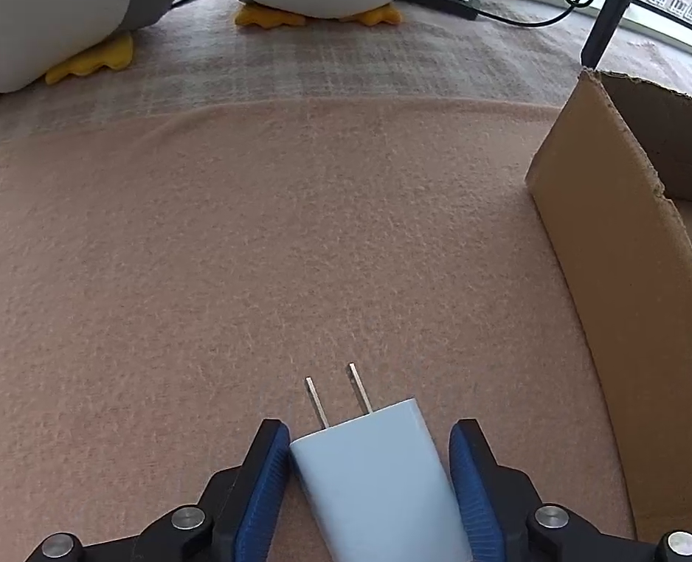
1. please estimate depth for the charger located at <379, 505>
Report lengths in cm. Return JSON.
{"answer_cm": 10.1}
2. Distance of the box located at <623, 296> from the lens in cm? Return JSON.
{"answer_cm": 12.6}
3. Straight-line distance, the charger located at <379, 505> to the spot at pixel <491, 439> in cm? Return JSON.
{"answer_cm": 4.6}
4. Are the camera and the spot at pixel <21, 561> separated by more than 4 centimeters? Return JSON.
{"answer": true}
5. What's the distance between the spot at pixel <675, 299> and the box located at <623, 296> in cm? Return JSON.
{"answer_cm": 2.5}
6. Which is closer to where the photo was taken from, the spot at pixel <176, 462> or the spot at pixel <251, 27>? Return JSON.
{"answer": "spot at pixel <176, 462>"}
